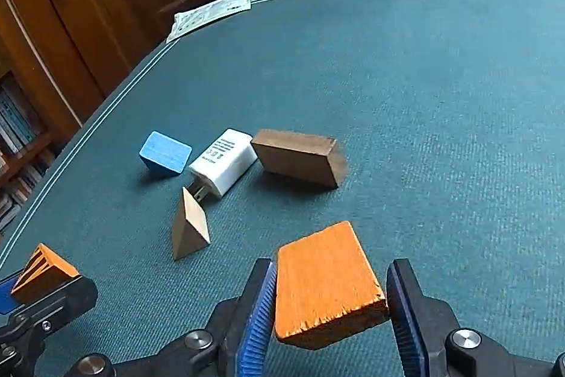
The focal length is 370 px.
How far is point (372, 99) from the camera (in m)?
0.28
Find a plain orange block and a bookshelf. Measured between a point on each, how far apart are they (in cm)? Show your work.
Plain orange block: pixel (328, 291), depth ≈ 10.8 cm
Bookshelf: pixel (31, 157), depth ≈ 83.8 cm
Offset across the image ≈ 91.8 cm
Depth offset = 83.8 − 10.8 = 73.0 cm
Distance = √(offset across the image² + depth offset²) = √(91.8² + 73.0²) = 117.3 cm
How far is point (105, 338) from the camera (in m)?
0.19
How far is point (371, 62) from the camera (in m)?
0.31
